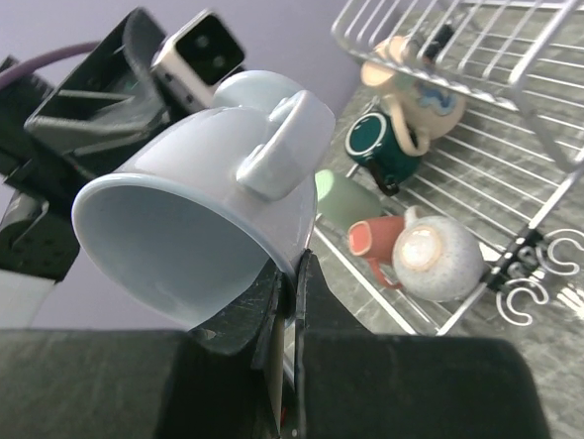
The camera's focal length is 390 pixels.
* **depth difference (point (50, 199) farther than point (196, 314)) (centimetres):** 13.2
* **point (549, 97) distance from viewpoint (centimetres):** 50.6
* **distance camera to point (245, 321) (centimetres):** 8.4
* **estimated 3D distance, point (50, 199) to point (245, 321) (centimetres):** 28.0
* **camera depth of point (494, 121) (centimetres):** 55.9
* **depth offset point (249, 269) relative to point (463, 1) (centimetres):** -40.7
